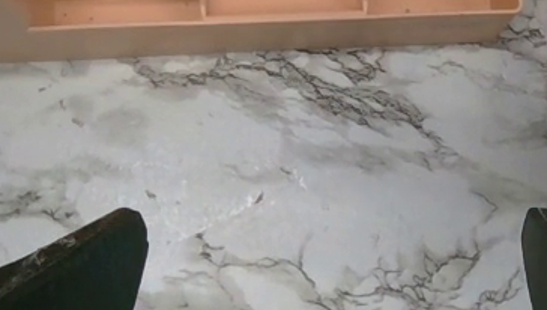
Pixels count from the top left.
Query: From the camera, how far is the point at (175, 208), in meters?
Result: About 0.346m.
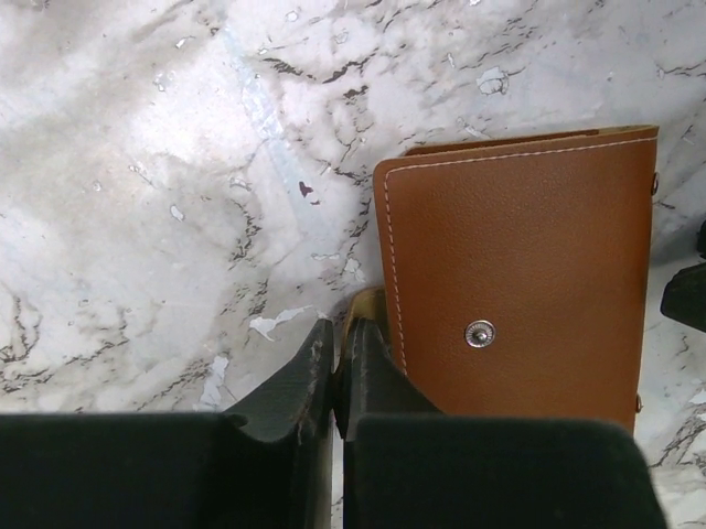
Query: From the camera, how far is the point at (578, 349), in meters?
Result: About 0.140m.
